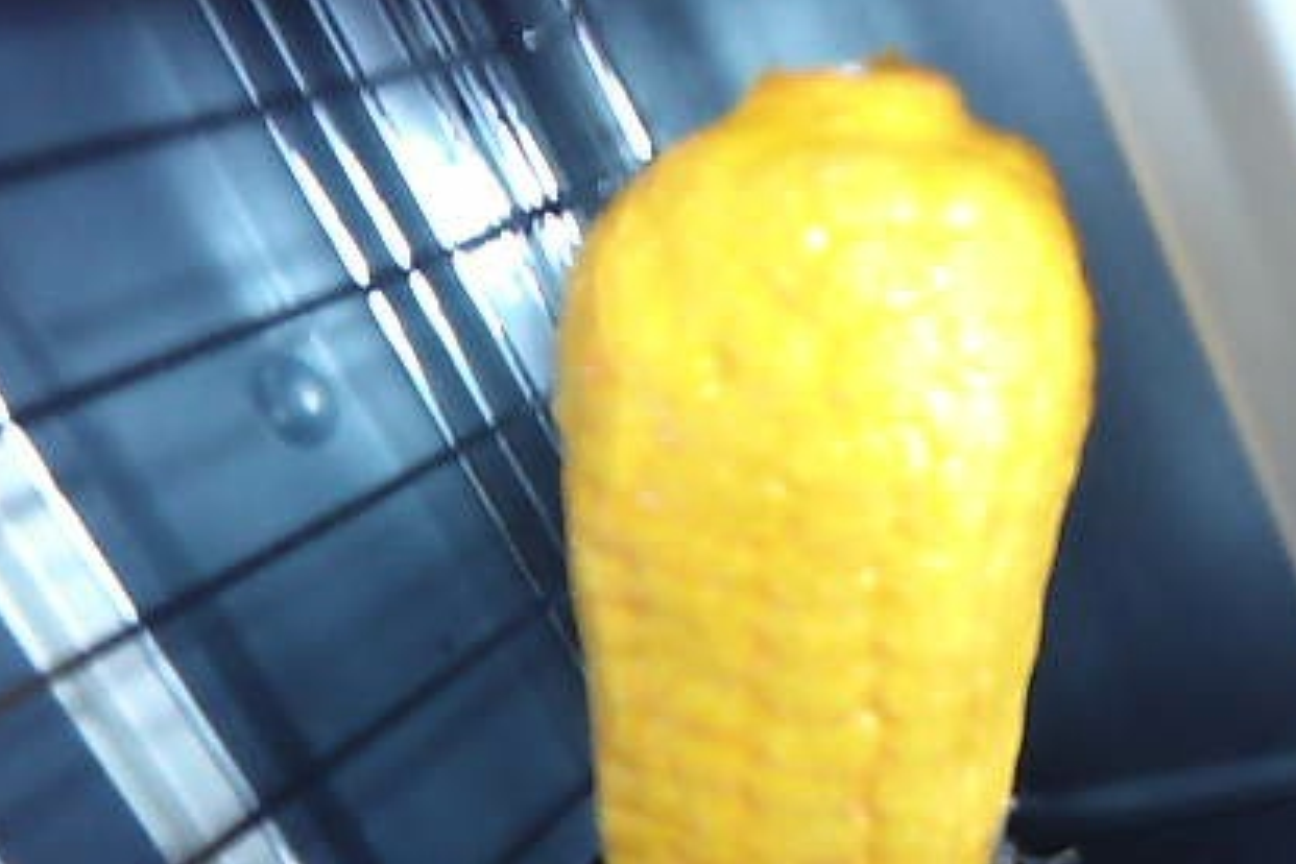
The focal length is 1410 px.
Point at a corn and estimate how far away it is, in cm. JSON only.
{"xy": [824, 396], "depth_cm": 8.7}
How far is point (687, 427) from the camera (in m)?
0.089
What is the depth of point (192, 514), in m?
0.234
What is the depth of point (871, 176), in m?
0.087
